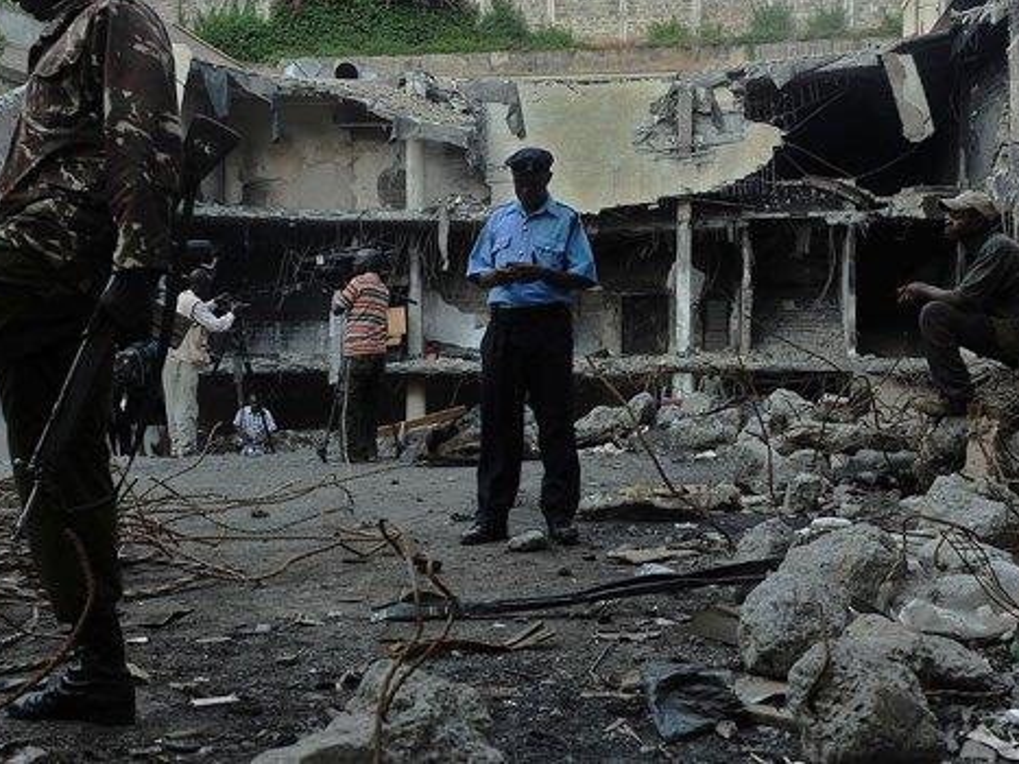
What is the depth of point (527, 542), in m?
5.195
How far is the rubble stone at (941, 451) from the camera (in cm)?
671.3
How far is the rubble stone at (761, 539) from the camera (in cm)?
444.5
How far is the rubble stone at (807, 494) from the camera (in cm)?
644.5
